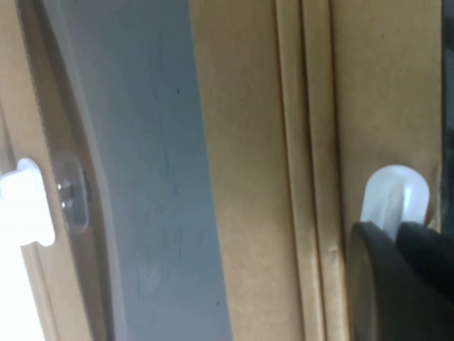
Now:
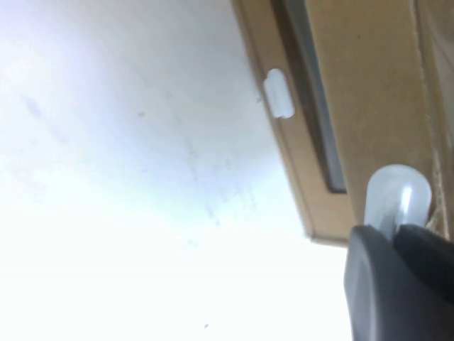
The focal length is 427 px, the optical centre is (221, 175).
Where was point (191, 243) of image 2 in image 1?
out of view
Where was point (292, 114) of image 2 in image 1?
[50, 245]
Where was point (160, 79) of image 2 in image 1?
out of view
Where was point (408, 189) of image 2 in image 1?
moved
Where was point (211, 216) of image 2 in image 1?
out of view
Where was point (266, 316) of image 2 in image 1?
out of view
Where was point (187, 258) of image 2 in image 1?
out of view
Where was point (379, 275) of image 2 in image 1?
on the gripper
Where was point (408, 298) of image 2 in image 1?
on the gripper
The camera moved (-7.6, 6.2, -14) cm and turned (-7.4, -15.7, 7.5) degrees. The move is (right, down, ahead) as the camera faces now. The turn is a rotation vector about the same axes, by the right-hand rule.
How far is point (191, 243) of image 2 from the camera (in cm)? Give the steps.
Match in image 1: out of view, so can't triangulate
Estimated depth ≈ 29.8 cm
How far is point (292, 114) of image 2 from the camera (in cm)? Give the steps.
Match in image 1: (50, 245)
Lens distortion: small
Corrected for the turn = (50, 245) rotated by (7.4, 15.7, -7.5) degrees = (183, 199)
Shift in x = 183 − 292 = -109 px
Pixels from centre = 183 − 221 = -38 px
Depth = (focal length × move right − pixels from centre × move ahead) ÷ shift = (427 × (-7.6) − (-38) × (-14)) ÷ (-109) = (-3245.2 − 532) ÷ (-109) = -3777.2 ÷ (-109) = 34.7 cm
